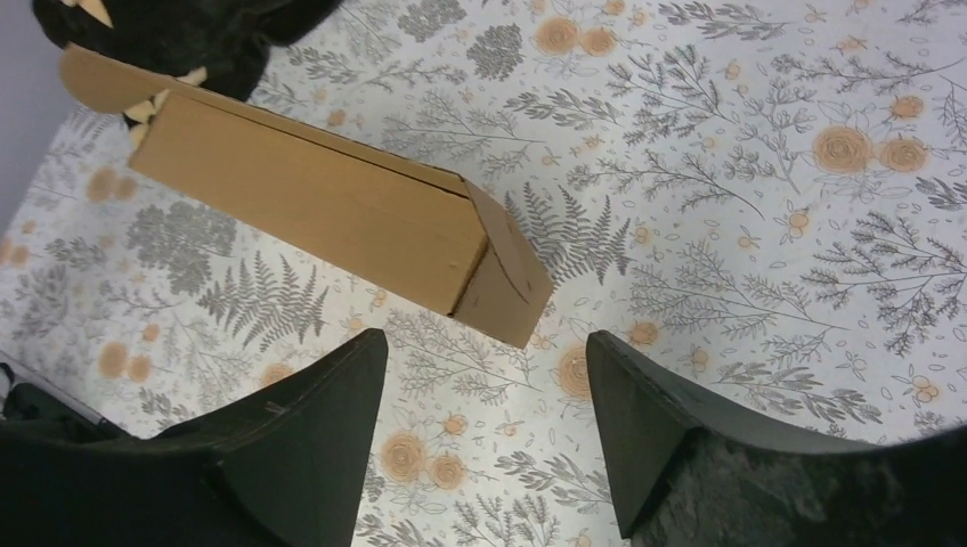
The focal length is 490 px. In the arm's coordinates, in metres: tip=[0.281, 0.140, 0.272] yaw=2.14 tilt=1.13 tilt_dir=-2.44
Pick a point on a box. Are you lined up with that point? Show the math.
Box: pixel (388, 215)
Spot straight below the gripper: (578, 375)
Offset right in the image ≈ -0.078 m
Offset up in the image ≈ 0.078 m
Image right, in the arm's axes = (cos(yaw), sin(yaw)) = (cos(2.14), sin(2.14)) = (-0.539, 0.842)
Image up, in the arm's axes = (-sin(yaw), cos(yaw)) = (-0.842, -0.539)
Move = offset right · image right + offset up · image up = -0.078 · (-0.539, 0.842) + 0.078 · (-0.842, -0.539) = (-0.024, -0.108) m
New position = tip + move = (0.281, 0.140) + (-0.024, -0.108) = (0.257, 0.032) m
Length of the move = √((-0.024)² + (-0.108)²) = 0.111 m
Lined up (within 0.02 m)? 0.111 ≥ 0.02, so no
